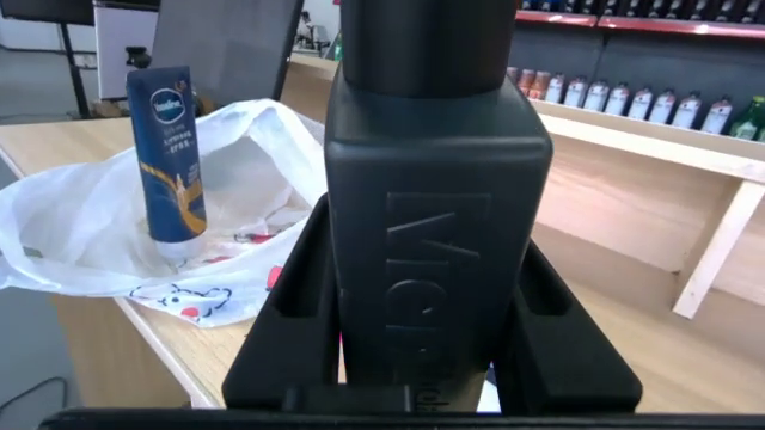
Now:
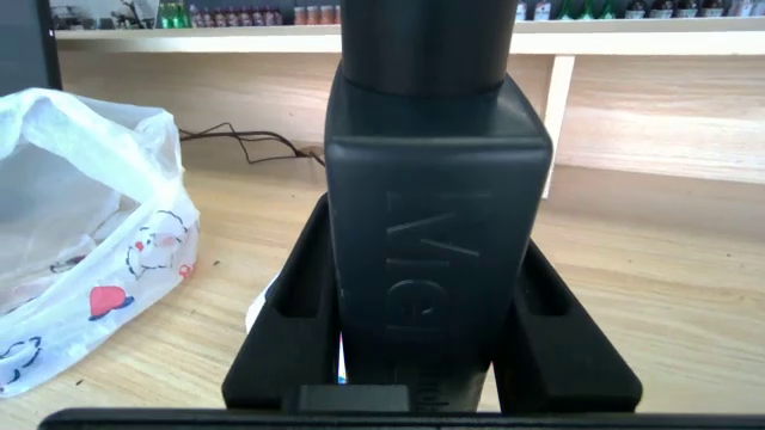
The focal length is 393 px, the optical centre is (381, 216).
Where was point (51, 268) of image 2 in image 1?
[235, 236]
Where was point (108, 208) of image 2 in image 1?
[279, 200]
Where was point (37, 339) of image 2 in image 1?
[229, 291]
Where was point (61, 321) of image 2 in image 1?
[246, 284]
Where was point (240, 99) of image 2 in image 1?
hidden
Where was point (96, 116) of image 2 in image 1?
[305, 130]
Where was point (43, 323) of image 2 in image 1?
[234, 280]
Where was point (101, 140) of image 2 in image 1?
[303, 150]
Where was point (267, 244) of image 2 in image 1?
hidden
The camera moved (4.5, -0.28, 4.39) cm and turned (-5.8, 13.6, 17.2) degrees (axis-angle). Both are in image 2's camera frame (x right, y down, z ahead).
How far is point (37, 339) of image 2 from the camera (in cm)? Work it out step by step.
In image 1: (229, 291)
Lens distortion: small
With the camera's turn undone = (229, 291) rotated by (5.8, -13.6, -17.2) degrees = (143, 318)
Shift in x = 143 - 37 = 106 px
Pixels from centre = 143 - 381 = -238 px
Depth = (focal length * move right - pixels from centre * move ahead) / shift = (393 * 4.5 - (-238) * 4.39) / 106 = (1768.5 - (-1044.82)) / 106 = 2813.32 / 106 = 26.5 cm
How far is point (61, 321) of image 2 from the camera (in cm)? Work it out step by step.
In image 1: (246, 284)
Lens distortion: small
With the camera's turn undone = (246, 284) rotated by (5.8, -13.6, -17.2) degrees = (159, 304)
Shift in x = 159 - 61 = 98 px
Pixels from centre = 159 - 381 = -222 px
Depth = (focal length * move right - pixels from centre * move ahead) / shift = (393 * 4.5 - (-222) * 4.39) / 98 = (1768.5 - (-974.58)) / 98 = 2743.08 / 98 = 28.0 cm
